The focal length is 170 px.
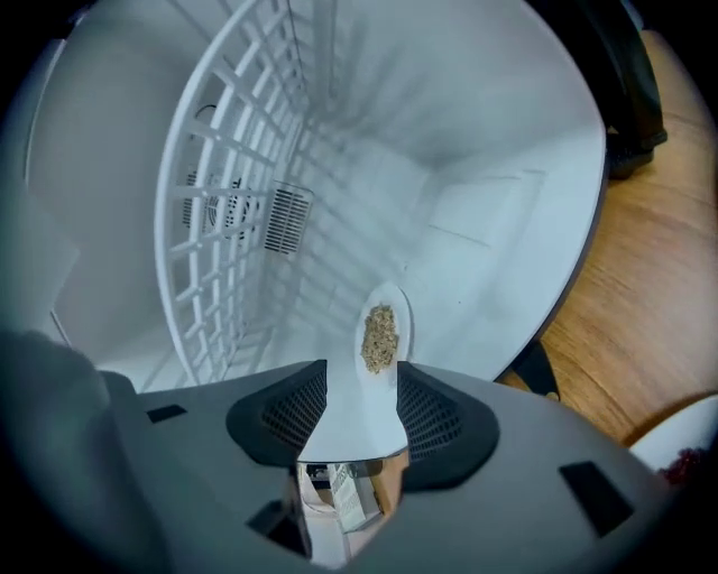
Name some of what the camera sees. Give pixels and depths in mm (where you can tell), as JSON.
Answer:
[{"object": "plate", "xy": [381, 335], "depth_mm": 222}, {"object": "fridge", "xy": [506, 168]}]

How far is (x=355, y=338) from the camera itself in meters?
0.31

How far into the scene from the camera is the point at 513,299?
0.09m

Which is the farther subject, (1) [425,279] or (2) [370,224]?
(2) [370,224]

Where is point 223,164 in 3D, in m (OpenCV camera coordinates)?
(-0.184, -0.160, 0.166)

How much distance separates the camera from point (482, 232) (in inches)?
4.80

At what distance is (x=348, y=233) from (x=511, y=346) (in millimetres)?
224

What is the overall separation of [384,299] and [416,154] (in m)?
0.21

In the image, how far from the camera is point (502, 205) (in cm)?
10.8

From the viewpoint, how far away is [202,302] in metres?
0.11

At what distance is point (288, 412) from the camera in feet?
0.21

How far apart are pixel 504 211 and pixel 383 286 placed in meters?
0.19

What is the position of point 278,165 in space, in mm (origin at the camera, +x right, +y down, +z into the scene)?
(-105, -152, 184)

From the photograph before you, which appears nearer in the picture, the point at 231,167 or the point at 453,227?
the point at 231,167

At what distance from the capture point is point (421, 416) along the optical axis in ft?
0.25

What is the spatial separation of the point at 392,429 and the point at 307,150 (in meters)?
0.36

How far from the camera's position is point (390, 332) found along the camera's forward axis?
0.677 feet

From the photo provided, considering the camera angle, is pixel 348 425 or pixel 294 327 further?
pixel 294 327
